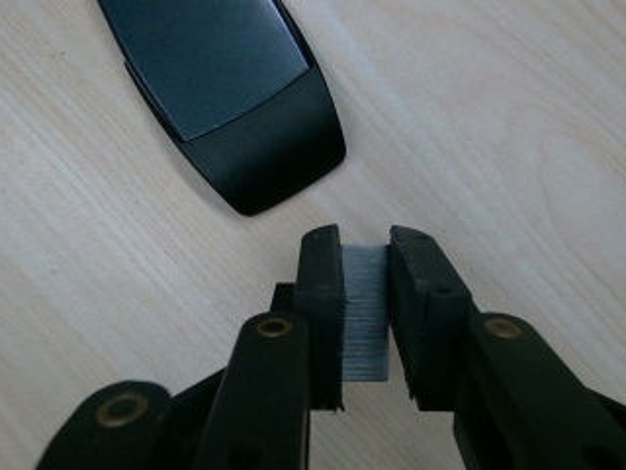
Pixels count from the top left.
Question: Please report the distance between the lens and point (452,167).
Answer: Somewhere near 136 millimetres.

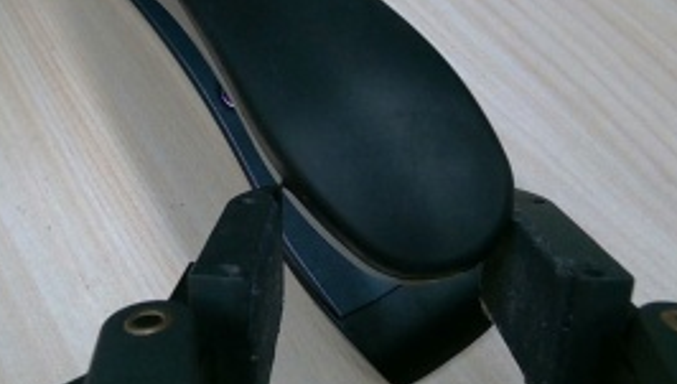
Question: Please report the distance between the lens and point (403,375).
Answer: Somewhere near 166 millimetres.

